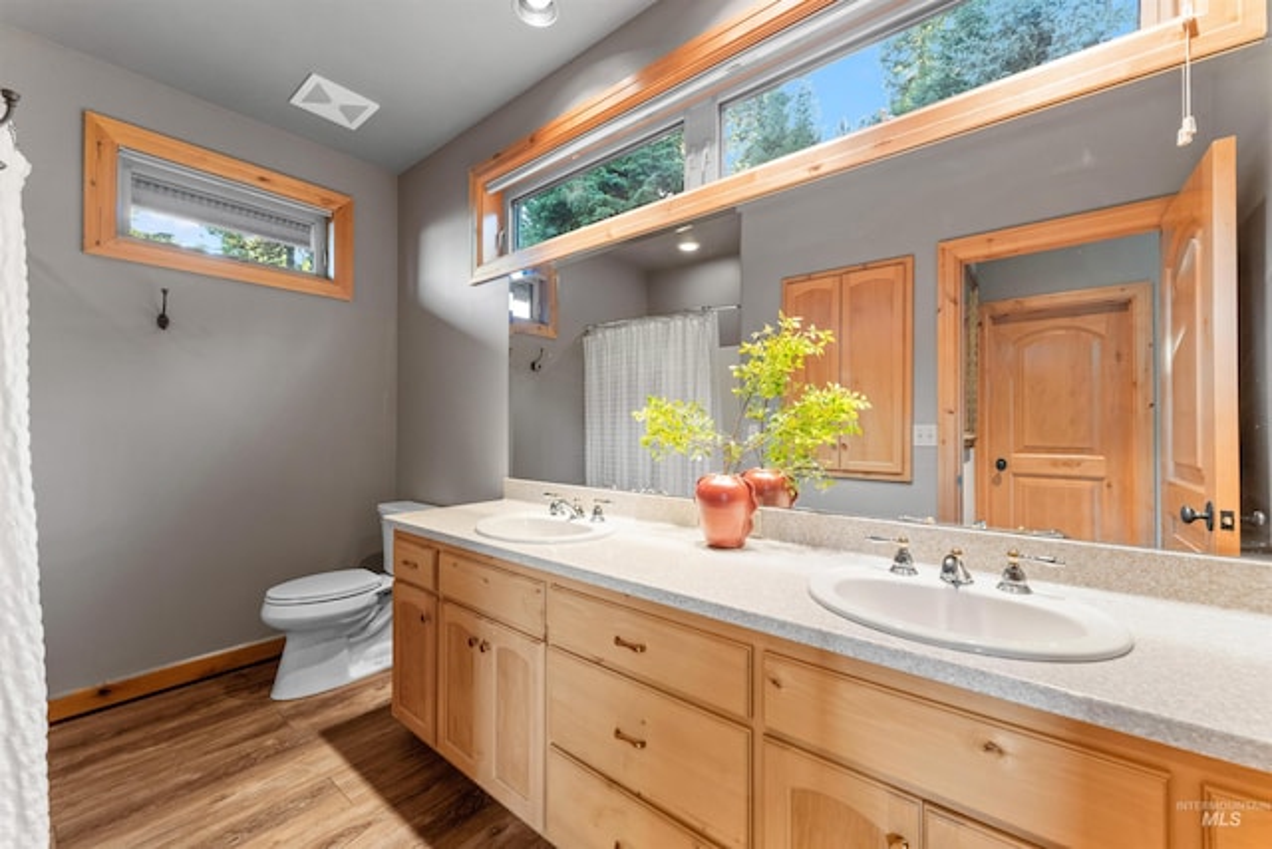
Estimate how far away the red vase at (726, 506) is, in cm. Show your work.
Opposite edges: (725, 474), (725, 549)
Actual span ≈ 20.3 cm
Span in pixels = 549 − 474 = 75 px
Focal length ≈ 530 px
Distance from the camera = focal length × actual span ÷ span in pixels = 530 × 20.3 ÷ 75 = 143.5 cm
